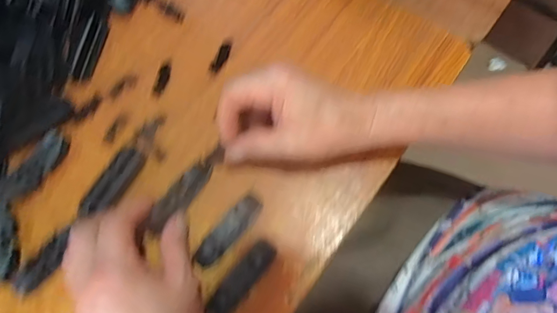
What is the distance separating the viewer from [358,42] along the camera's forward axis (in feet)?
1.217

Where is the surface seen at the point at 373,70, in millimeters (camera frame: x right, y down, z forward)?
(91, -83, 361)

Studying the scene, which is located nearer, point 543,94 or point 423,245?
point 543,94

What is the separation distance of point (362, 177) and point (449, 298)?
0.135 metres

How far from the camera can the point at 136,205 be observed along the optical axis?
0.986 feet

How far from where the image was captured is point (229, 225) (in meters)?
0.303

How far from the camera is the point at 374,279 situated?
41.4cm

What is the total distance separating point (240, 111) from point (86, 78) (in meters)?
0.172

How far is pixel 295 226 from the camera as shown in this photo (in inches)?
12.67

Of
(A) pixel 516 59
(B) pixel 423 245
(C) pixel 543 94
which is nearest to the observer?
(C) pixel 543 94

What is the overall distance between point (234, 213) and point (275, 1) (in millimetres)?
221

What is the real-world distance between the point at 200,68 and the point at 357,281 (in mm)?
281

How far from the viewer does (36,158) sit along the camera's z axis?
0.328 m

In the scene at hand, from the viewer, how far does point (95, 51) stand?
1.205 feet

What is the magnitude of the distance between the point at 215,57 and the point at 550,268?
0.313 meters

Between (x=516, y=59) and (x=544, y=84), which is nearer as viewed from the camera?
(x=544, y=84)

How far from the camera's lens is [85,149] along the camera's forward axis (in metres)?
0.344

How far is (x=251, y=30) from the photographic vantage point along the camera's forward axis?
37.3 centimetres

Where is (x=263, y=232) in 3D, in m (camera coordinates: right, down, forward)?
(-0.013, 0.065, 0.320)

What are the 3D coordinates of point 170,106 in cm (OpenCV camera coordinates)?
(-10.2, -4.7, 35.4)

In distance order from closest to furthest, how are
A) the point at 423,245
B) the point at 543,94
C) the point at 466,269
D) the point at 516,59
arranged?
the point at 543,94
the point at 466,269
the point at 423,245
the point at 516,59

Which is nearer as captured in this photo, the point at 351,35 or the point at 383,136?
the point at 383,136

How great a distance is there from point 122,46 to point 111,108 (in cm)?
6.4
